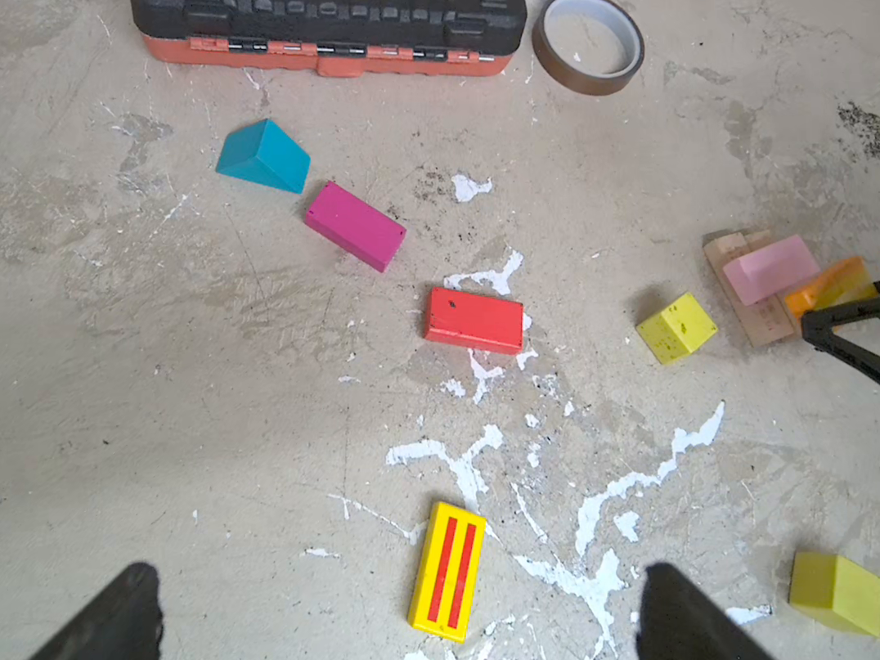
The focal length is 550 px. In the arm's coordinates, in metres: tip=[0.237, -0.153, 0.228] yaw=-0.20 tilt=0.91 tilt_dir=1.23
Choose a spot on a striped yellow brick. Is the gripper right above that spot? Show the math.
Striped yellow brick: pixel (447, 571)
Where the gripper would land: (323, 577)
Error right in the picture: about 0.063 m
Error up in the picture: about 0.002 m
Picture right, in the arm's axes = (cos(yaw), sin(yaw)) = (cos(-0.20), sin(-0.20)) = (0.980, -0.199)
Picture up, in the arm's axes = (-sin(yaw), cos(yaw)) = (0.199, 0.980)
Move = error right * picture right + error up * picture up = 0.063 * (0.980, -0.199) + 0.002 * (0.199, 0.980) = (0.062, -0.011) m
Goal = tip + move = (0.237, -0.153) + (0.062, -0.011) = (0.299, -0.164) m
Length of the move = sqrt(0.062^2 + (-0.011)^2) = 0.063 m
Lined up (within 0.02 m)? 0.063 >= 0.02, so no
